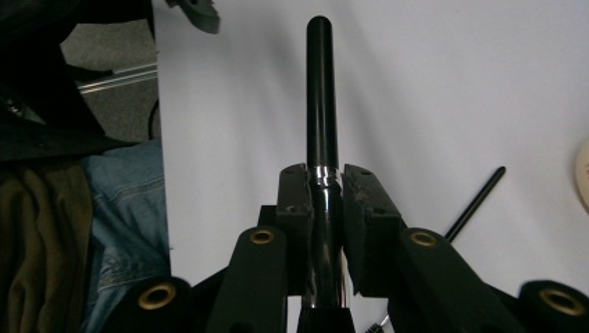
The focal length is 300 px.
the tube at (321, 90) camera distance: 98 mm
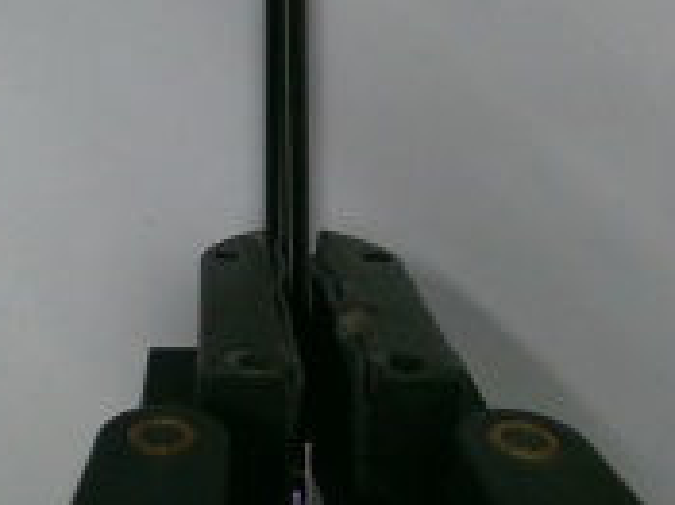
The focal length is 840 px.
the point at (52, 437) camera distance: 105 mm
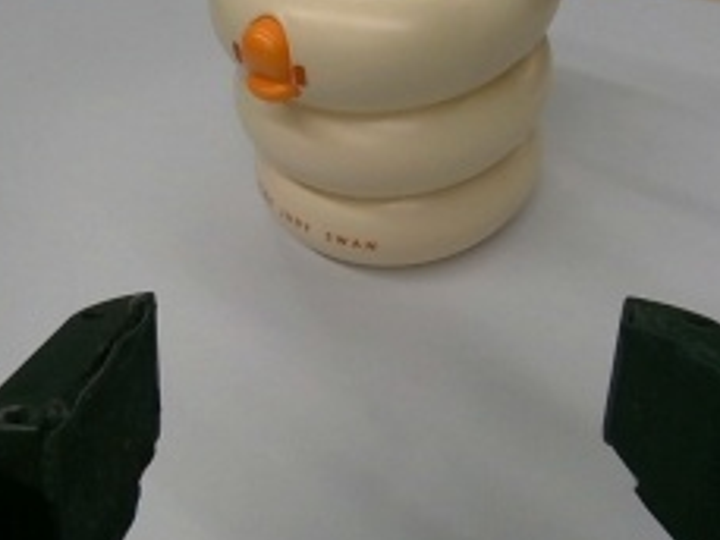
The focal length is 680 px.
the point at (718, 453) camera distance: 79 mm
